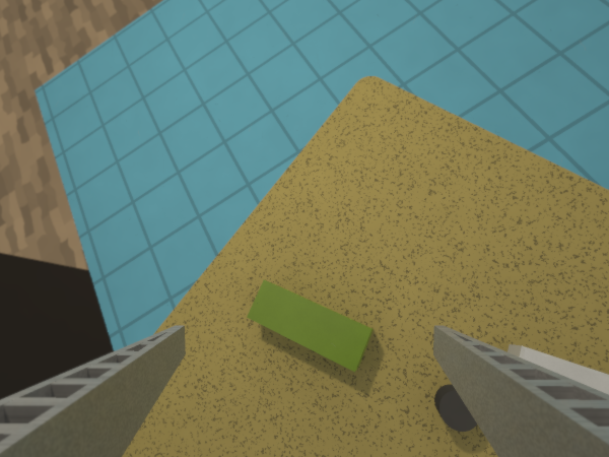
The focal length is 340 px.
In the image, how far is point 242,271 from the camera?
271mm

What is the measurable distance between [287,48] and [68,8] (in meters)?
2.24

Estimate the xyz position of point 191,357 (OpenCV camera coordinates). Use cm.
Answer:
(-8.7, 9.9, 26.1)

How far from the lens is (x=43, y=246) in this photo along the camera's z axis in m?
1.44

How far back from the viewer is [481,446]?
0.20 metres

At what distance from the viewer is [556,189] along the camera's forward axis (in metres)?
0.23

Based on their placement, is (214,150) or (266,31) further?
(266,31)

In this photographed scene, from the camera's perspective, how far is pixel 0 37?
1.94 meters

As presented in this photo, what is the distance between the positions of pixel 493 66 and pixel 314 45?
0.15 m

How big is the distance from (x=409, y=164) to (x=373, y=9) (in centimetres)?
15.7

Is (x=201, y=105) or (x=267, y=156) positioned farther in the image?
(x=201, y=105)

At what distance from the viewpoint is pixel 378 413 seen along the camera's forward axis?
22.1 cm

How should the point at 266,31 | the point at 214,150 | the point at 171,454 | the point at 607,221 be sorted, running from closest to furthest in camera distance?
the point at 607,221, the point at 171,454, the point at 214,150, the point at 266,31

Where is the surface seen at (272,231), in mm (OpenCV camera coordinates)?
(-26, 2, 274)

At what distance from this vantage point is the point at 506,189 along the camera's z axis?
0.791 feet

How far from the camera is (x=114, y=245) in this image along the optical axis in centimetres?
30.7

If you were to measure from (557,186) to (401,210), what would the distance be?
0.10 meters
